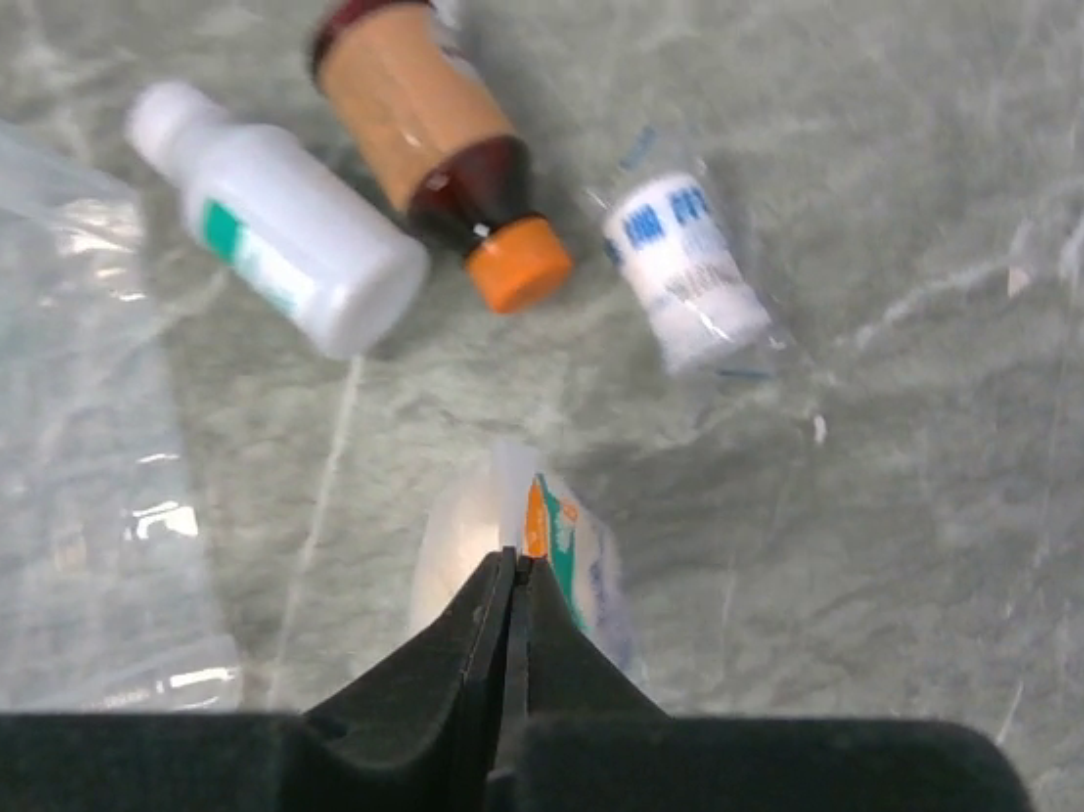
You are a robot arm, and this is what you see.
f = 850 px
To reach the orange cap located at <517, 265>, the white bottle located at <298, 233> would have to move horizontally in the image, toward the right.
Measured along the camera's axes, the move that sends the brown bottle located at <443, 147> to where the white bottle located at <298, 233> is comes to 4.4 cm to the left, 2.2 cm down and 0.8 cm forward.
